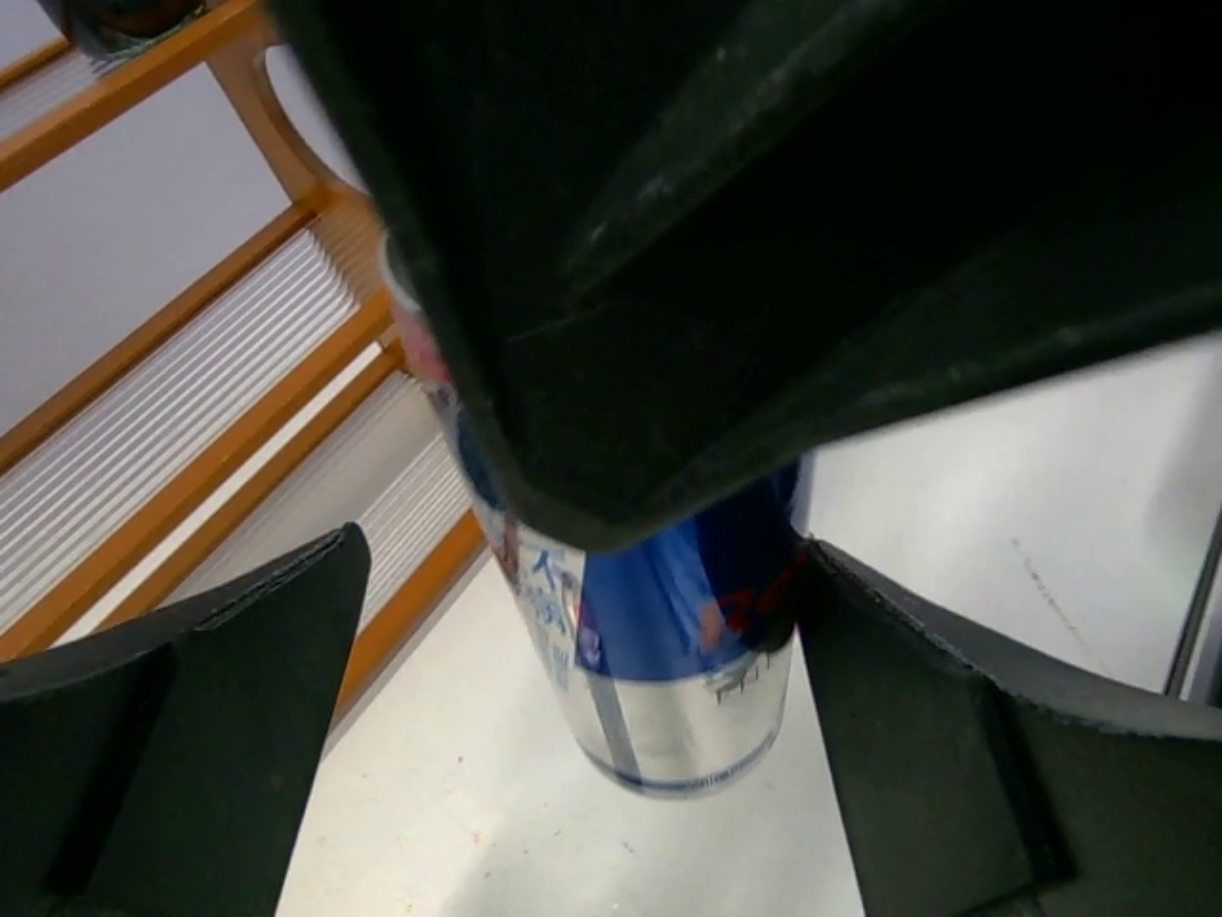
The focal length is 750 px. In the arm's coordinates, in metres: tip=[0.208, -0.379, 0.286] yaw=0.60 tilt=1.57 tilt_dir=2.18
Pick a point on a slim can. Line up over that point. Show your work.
Slim can: at (659, 652)
Spot straight below the gripper: (705, 852)
Gap right in the picture ≈ 0.019 m (as if seen from straight overhead; perspective puts the point's pixel left of the landing spot)
Gap up in the picture ≈ -0.031 m (as if seen from straight overhead; perspective puts the point's pixel above the landing spot)
Picture right, in the arm's axes = (cos(yaw), sin(yaw)) = (cos(0.60), sin(0.60)) = (0.825, 0.565)
Picture up, in the arm's axes = (-sin(yaw), cos(yaw)) = (-0.565, 0.825)
Move = gap right · picture right + gap up · picture up = 0.019 · (0.825, 0.565) + (-0.031) · (-0.565, 0.825) = (0.033, -0.015) m
New position = tip + move = (0.208, -0.379) + (0.033, -0.015) = (0.241, -0.394) m
Distance to move = √(0.033² + (-0.015)²) = 0.036 m
Lined up before moving (within 0.02 m)? 0.036 ≥ 0.02, so no
